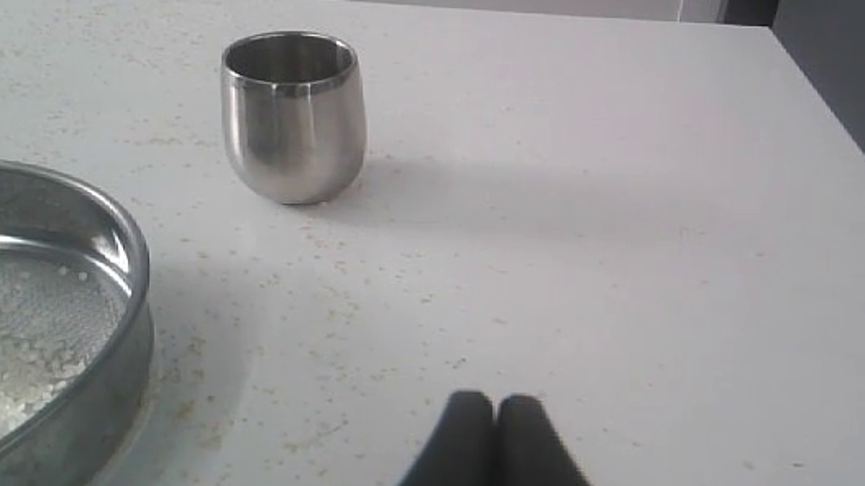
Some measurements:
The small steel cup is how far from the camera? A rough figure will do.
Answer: ~41 centimetres
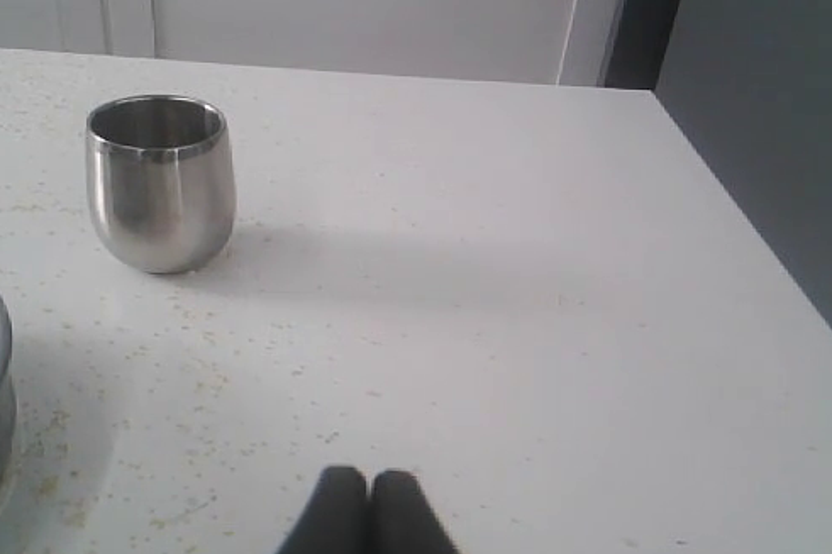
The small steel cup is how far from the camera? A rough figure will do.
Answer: ~41 centimetres
